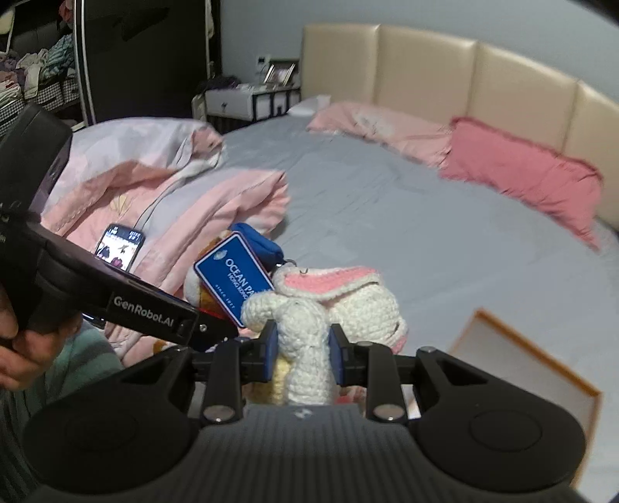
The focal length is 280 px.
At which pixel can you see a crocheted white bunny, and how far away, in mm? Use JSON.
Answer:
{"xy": [333, 306], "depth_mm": 139}

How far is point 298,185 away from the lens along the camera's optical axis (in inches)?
29.55

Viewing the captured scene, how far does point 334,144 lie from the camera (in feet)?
3.313

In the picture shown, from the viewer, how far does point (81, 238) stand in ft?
1.159

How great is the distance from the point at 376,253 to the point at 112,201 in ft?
1.573

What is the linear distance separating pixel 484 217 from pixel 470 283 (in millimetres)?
295

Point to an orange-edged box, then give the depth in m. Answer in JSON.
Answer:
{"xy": [530, 368], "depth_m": 0.243}

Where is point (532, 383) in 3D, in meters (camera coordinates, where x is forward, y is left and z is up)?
(0.245, -0.276, -0.149)

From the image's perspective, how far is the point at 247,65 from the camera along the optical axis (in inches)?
64.90

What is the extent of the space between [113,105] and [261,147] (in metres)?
1.197

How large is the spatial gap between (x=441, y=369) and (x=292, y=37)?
1855 mm

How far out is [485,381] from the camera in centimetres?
6.3

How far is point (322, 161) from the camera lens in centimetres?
88.1

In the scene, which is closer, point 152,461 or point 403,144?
point 152,461

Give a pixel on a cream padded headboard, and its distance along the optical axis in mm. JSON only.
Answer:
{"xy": [464, 77], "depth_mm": 897}

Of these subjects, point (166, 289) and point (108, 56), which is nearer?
point (166, 289)

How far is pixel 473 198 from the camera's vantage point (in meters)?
0.740

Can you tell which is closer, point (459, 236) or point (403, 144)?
point (459, 236)

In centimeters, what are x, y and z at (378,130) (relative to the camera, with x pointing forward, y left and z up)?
(106.3, -29.7, 52.4)

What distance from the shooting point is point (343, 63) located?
3.950 ft

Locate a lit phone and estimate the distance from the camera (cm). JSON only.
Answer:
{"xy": [120, 252], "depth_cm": 35.0}
